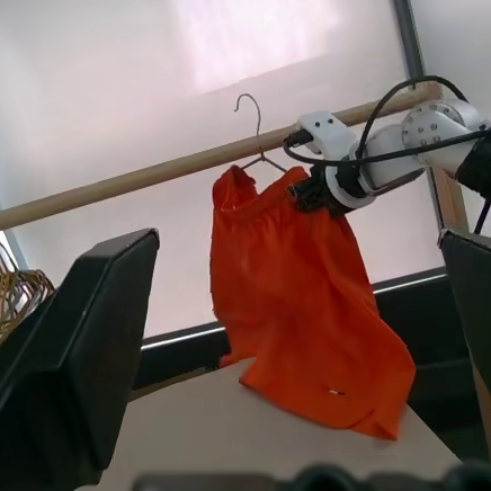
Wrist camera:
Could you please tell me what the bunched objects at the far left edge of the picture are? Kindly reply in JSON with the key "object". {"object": "clothes hangers"}
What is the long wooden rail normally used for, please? It is normally used for hanging clothes on hangers.
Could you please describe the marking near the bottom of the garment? A small, light-coloured mark or label
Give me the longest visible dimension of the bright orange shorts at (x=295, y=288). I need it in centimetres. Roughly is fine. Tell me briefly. At full length, the bright orange shorts at (x=295, y=288) measures close to 38 centimeters.
